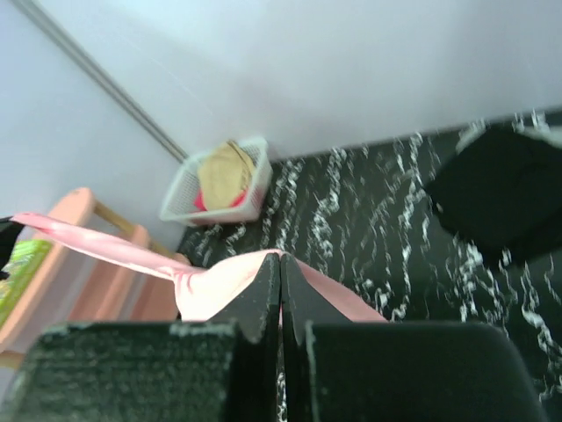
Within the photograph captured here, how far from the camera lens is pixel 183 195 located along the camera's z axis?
1.136 metres

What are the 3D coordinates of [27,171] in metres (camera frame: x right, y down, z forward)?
(-0.607, -0.101, 0.804)

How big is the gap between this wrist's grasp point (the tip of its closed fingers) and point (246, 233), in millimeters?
842

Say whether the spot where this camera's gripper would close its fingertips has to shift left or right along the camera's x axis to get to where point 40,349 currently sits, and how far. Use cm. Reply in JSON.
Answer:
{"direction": "left", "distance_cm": 2.2}

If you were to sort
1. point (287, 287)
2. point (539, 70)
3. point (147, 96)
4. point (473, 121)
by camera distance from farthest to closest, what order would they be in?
point (147, 96), point (473, 121), point (539, 70), point (287, 287)

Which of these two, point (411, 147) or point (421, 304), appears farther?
point (411, 147)

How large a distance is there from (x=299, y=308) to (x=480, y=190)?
0.686 m

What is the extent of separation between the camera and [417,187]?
790 millimetres

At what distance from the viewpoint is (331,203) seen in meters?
0.890

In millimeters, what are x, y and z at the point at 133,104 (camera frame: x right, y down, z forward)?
(-452, -332, 1026)

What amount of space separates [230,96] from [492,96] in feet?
2.064

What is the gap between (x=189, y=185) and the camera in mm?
1162

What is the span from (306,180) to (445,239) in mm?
424

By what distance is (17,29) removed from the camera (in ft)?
2.636

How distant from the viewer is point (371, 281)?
0.715 meters

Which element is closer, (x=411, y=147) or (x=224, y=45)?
(x=224, y=45)

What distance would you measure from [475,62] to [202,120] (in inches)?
28.21

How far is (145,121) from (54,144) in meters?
0.277

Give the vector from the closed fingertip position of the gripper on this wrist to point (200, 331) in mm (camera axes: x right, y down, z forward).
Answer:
(-7, -8, -115)

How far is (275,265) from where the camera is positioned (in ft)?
0.406

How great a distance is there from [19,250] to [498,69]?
1.065 m

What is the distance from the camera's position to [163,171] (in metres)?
1.130

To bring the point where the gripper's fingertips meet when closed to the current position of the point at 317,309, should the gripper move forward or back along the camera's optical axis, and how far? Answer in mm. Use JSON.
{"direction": "back", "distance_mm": 63}

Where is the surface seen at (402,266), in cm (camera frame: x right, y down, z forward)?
(24.1, 10.6, 70.1)

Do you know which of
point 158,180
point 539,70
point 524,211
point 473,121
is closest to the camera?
point 524,211

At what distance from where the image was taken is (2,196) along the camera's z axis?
0.761m
